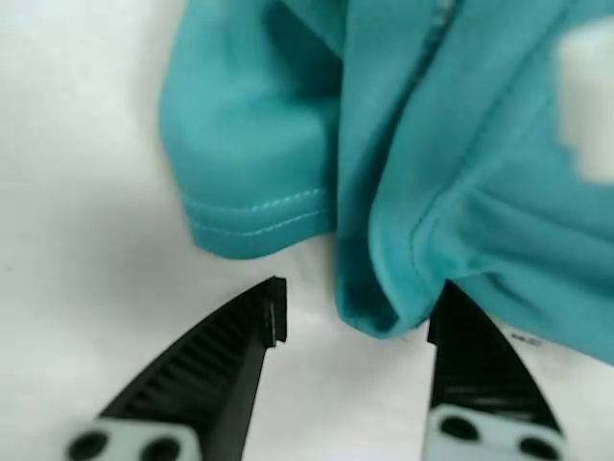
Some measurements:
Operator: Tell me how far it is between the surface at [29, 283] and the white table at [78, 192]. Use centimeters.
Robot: Roughly 3.8 cm in a straight line.
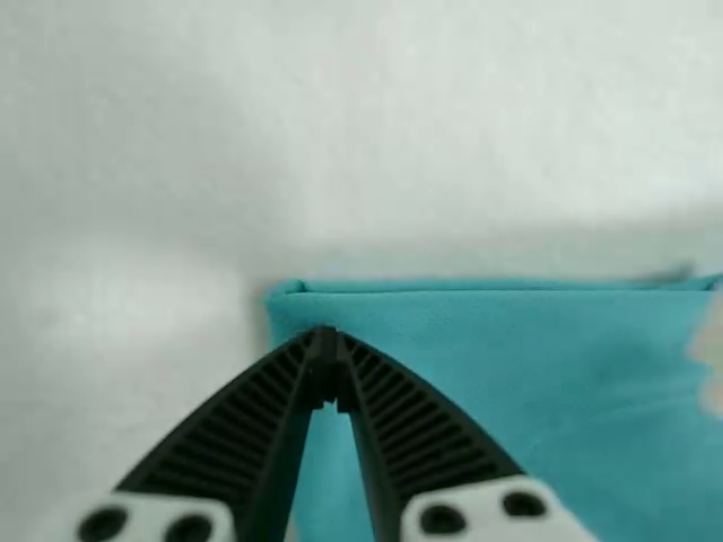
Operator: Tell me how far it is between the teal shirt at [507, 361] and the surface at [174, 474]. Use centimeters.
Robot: Roughly 10.5 cm in a straight line.
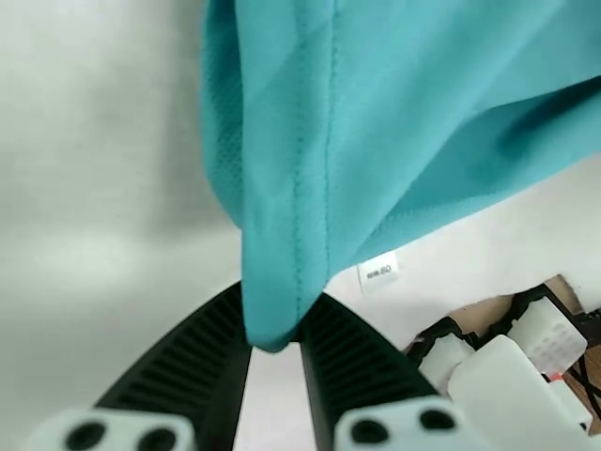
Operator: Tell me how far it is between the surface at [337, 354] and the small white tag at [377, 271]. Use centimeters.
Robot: Roughly 9.3 cm in a straight line.
